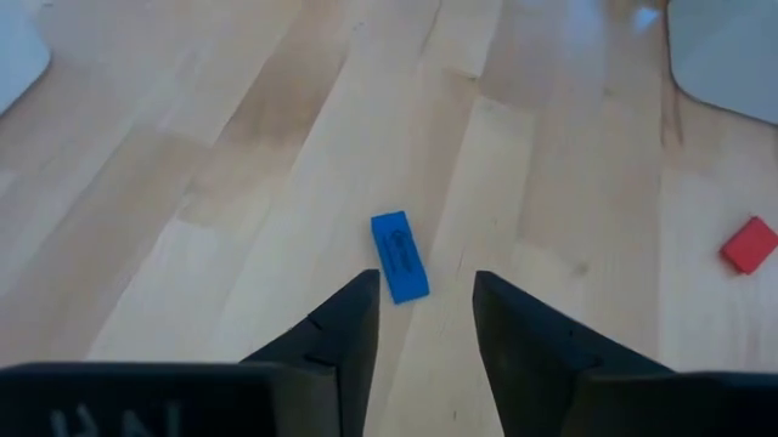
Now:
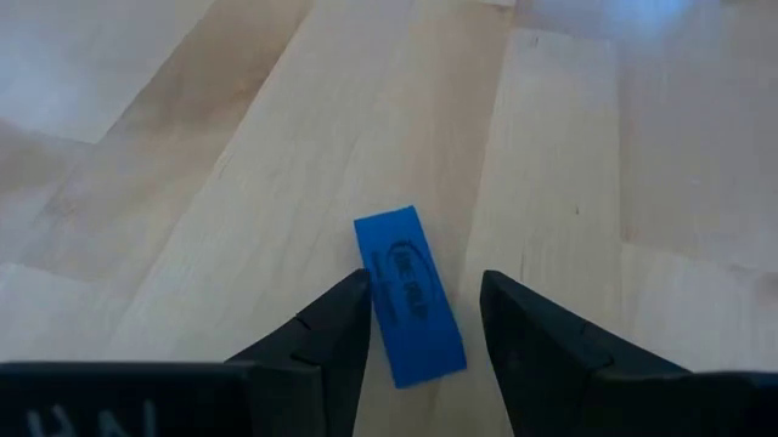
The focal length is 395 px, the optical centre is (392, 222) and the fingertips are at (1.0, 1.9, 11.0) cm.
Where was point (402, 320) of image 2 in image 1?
[400, 273]
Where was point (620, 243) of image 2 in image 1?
[514, 243]
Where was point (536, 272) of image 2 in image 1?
[470, 255]
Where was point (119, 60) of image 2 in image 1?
[216, 80]
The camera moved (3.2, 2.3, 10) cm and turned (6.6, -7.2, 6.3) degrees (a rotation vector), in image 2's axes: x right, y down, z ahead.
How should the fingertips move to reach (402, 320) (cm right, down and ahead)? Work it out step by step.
Same point in image 1: (400, 273)
Lens distortion: small
Corrected for the turn = (400, 273) rotated by (-6.6, 7.2, -6.3) degrees = (459, 317)
Parallax in x = 459 - 402 = 57 px
Pixels from centre = 459 - 392 = 67 px
Depth = (focal length × move right - pixels from centre × move ahead) / parallax = (395 × 3.2 - 67 × 10) / 57 = (1264 - 670) / 57 = 594 / 57 = 10.4 cm
Right of the camera = (x - centre x) × depth / focal length = (402 - 392) × 10.4 / 395 = 0.3 cm
Down from the camera = (y - centre y) × depth / focal length = (320 - 222) × 10.4 / 395 = 2.6 cm
Offset = (right, down, depth) - fingertips = (0.3, 2.6, 10.4) - (1.0, 1.9, 11.0) = (-0.7, 0.7, -0.6) cm
Would closing now pinch that exact spot? yes
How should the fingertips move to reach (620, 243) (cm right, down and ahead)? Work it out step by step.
Same point in image 1: (514, 243)
Lens distortion: too large to triangulate
Depth by eye ≈ 12.4 cm
Right of the camera = (x - centre x) × depth / focal length = (620 - 392) × 12.4 / 395 = 7.2 cm
Down from the camera = (y - centre y) × depth / focal length = (243 - 222) × 12.4 / 395 = 0.7 cm
Offset = (right, down, depth) - fingertips = (7.2, 0.7, 12.4) - (1.0, 1.9, 11.0) = (6.2, -1.2, 1.4) cm
Would closing now pinch that exact spot? no
